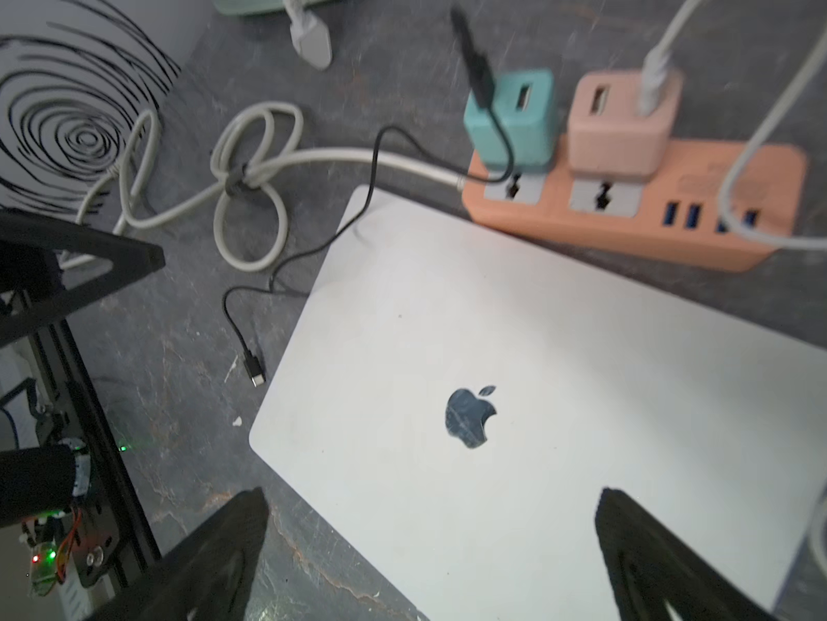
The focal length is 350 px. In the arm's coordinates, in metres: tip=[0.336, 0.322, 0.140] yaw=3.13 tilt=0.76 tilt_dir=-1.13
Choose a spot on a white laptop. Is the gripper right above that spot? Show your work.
White laptop: at (624, 389)
Spot straight below the gripper: (511, 445)
Gap right in the image ≈ 0.061 m
Gap up in the image ≈ 0.030 m
Image right, in the arm's axes = (cos(yaw), sin(yaw)) = (cos(3.13), sin(3.13)) = (-1.000, 0.012)
Image up, in the arm's axes = (-sin(yaw), cos(yaw)) = (-0.012, -1.000)
Move = gap right · image right + gap up · image up = 0.061 · (-1.000, 0.012) + 0.030 · (-0.012, -1.000) = (-0.061, -0.029) m
New position = tip + move = (0.336, 0.322) + (-0.061, -0.029) = (0.275, 0.293) m
Length of the move = √((-0.061)² + (-0.029)²) = 0.068 m
Lined up (within 0.02 m)? 0.068 ≥ 0.02, so no
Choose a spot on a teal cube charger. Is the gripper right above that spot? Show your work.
Teal cube charger: at (523, 106)
Spot straight below the gripper: (511, 445)
Gap right in the image ≈ 0.023 m
Gap up in the image ≈ 0.149 m
Image right, in the arm's axes = (cos(yaw), sin(yaw)) = (cos(3.13), sin(3.13)) = (-1.000, 0.012)
Image up, in the arm's axes = (-sin(yaw), cos(yaw)) = (-0.012, -1.000)
Move = gap right · image right + gap up · image up = 0.023 · (-1.000, 0.012) + 0.149 · (-0.012, -1.000) = (-0.025, -0.149) m
New position = tip + move = (0.336, 0.322) + (-0.025, -0.149) = (0.311, 0.173) m
Length of the move = √((-0.025)² + (-0.149)²) = 0.151 m
Lined up (within 0.02 m)? 0.151 ≥ 0.02, so no
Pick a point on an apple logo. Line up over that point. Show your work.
Apple logo: at (468, 410)
Spot straight below the gripper: (511, 445)
Gap right in the image ≈ -0.024 m
Gap up in the image ≈ 0.017 m
Image right, in the arm's axes = (cos(yaw), sin(yaw)) = (cos(3.13), sin(3.13)) = (-1.000, 0.012)
Image up, in the arm's axes = (-sin(yaw), cos(yaw)) = (-0.012, -1.000)
Move = gap right · image right + gap up · image up = -0.024 · (-1.000, 0.012) + 0.017 · (-0.012, -1.000) = (0.024, -0.017) m
New position = tip + move = (0.336, 0.322) + (0.024, -0.017) = (0.360, 0.305) m
Length of the move = √(0.024² + (-0.017)²) = 0.029 m
Already lined up (within 0.02 m)? 0.029 ≥ 0.02, so no
